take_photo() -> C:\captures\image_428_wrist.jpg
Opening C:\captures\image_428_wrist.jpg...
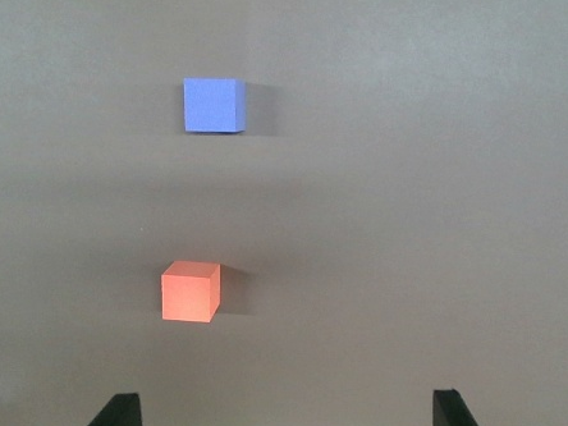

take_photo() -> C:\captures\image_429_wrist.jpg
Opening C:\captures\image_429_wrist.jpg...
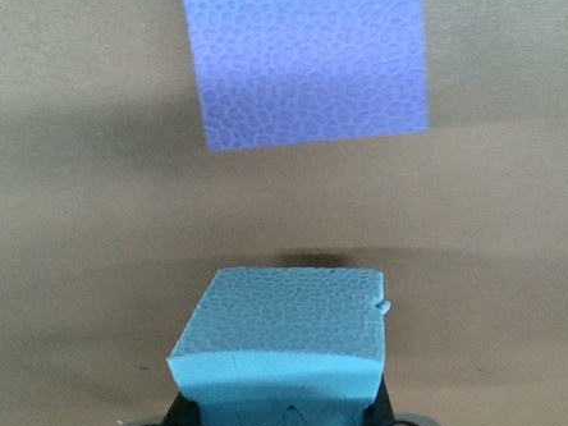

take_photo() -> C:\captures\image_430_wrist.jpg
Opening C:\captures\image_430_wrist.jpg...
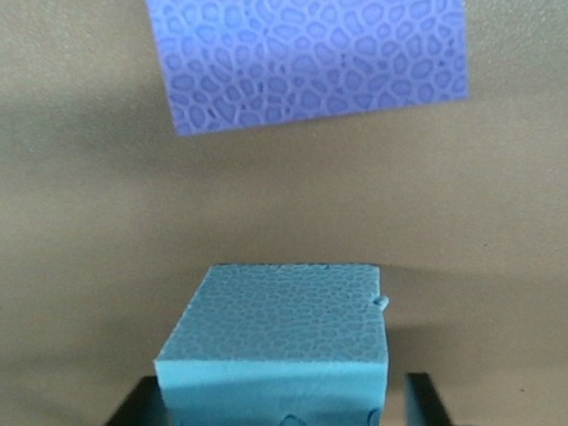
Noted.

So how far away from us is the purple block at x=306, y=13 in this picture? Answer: Around 123 millimetres
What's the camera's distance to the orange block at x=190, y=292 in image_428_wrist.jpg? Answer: Around 632 millimetres
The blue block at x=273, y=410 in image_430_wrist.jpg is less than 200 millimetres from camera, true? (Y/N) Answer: Y
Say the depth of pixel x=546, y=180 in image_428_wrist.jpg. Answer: Around 602 millimetres
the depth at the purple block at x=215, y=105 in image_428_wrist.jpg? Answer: Around 577 millimetres
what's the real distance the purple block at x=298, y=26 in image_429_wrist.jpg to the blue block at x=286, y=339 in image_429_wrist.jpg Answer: Around 90 millimetres
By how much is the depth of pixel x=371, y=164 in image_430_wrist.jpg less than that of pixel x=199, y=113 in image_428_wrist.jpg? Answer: 431 millimetres
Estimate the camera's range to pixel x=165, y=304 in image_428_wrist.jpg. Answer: Around 639 millimetres
